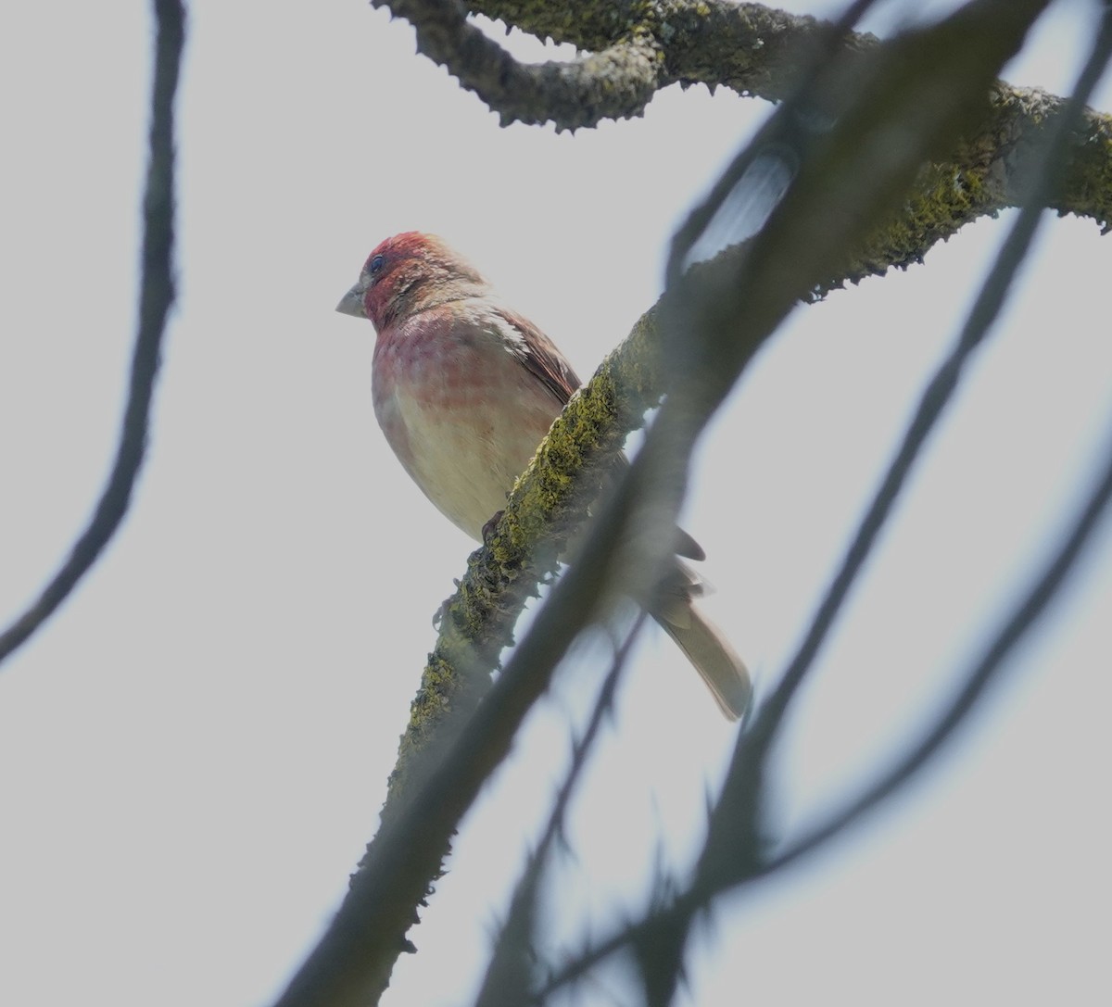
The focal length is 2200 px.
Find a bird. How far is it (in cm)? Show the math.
Pixel: (493, 415)
Edge pixels: (366, 261), (743, 715)
Span in the image = √((743 − 366)² + (715 − 261)²) = 590 px
Physical span ≈ 13.5 cm
Depth = focal length × physical span / span in the image = 2200 × 13.5 / 590 = 50.3 cm
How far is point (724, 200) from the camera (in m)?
0.232
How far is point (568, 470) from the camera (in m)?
0.379
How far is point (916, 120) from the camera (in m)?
0.226
